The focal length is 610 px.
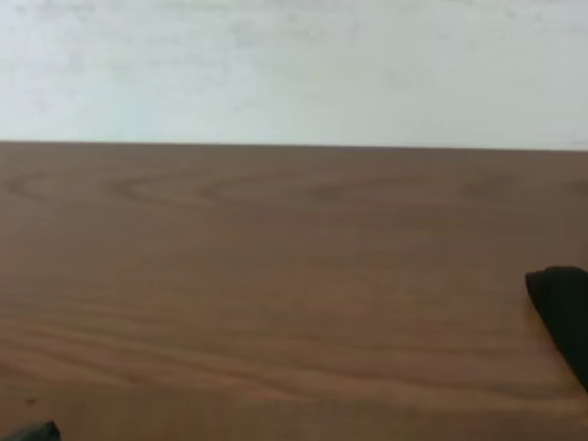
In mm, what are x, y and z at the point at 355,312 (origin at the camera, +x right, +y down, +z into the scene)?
(41, 60, 393)

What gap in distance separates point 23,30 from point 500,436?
60.7cm

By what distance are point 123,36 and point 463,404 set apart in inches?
19.66

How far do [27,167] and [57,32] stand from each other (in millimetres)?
140

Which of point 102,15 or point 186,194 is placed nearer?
point 186,194

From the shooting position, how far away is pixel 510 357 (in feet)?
1.11

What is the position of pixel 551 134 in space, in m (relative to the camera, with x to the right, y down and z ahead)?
(0.249, -0.084, 0.569)

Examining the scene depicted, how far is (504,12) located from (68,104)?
458 millimetres

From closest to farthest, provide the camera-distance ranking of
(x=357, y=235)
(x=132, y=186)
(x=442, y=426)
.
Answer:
(x=442, y=426), (x=357, y=235), (x=132, y=186)

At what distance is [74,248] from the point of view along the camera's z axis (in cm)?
50.4

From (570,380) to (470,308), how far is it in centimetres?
8.1

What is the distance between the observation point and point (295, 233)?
0.49 meters

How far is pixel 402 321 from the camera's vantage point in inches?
14.94

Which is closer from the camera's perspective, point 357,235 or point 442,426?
point 442,426

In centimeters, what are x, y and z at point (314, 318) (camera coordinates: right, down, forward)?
(1.4, 6.3, 39.2)

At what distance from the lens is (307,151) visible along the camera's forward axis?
0.63m

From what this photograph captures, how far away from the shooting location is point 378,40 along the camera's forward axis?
572 millimetres

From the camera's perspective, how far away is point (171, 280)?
451 millimetres

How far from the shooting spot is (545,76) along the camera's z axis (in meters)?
0.55

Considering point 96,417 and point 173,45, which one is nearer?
point 96,417

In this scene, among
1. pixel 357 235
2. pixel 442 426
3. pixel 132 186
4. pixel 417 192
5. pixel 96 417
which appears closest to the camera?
pixel 442 426

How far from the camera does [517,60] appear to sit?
0.55 metres

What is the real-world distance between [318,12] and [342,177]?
0.15 meters
